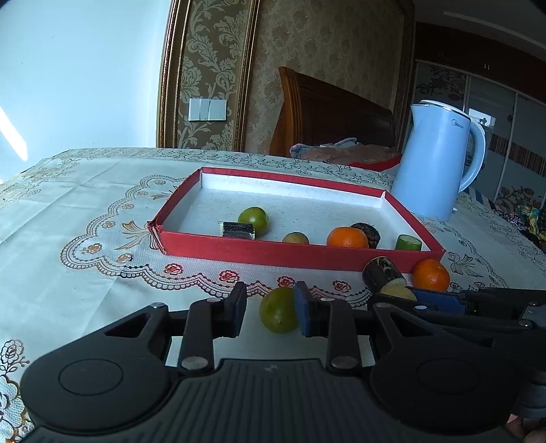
depth from camera for pixel (419, 204)
Answer in centimeters.
The camera is 44.0 centimetres from pixel (419, 204).
Would you say pixel (286, 334) lies more than 9.3 centimetres from where the camera is?
Yes.
How much depth separates pixel (79, 75) from pixel (331, 117), in centimeters?
Looks like 89.9 centimetres.
Need the closer of pixel (343, 151) and pixel (251, 319) to the camera.
Pixel (251, 319).
So how far away from us is pixel (360, 217) in this picture, in centimeters?
Roughly 37.3 centimetres from the viewpoint.
